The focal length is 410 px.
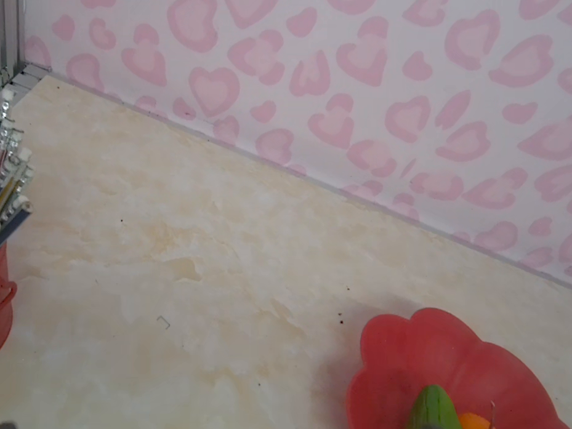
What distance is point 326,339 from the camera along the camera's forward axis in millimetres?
456

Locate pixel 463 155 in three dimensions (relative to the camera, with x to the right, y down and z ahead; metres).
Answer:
(0.242, -0.078, 0.635)

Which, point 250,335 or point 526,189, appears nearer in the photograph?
point 250,335

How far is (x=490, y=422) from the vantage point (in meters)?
0.429

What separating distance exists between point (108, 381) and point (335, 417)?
0.211 m

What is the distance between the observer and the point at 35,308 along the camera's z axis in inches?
13.12

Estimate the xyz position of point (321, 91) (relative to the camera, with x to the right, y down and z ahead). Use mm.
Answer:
(42, -157, 580)

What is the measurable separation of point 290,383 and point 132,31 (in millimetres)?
456

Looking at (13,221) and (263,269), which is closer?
(13,221)

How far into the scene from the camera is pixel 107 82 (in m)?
0.575

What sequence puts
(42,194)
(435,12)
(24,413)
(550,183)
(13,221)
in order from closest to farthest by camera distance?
(13,221) → (24,413) → (42,194) → (435,12) → (550,183)

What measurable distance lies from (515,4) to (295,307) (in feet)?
1.320

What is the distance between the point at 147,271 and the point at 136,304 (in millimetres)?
39

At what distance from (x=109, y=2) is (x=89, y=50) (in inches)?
2.96

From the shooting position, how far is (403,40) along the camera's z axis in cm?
53.8

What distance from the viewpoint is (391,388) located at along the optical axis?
0.445m

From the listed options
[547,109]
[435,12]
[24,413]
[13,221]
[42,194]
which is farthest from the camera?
[547,109]

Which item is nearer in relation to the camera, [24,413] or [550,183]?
[24,413]

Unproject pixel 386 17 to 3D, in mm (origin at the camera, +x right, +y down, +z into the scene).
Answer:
(115, -221, 522)

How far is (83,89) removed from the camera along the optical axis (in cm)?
57.1

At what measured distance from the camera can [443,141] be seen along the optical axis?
0.623 meters

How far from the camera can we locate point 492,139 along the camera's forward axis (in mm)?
617

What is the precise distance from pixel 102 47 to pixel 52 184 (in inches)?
8.94
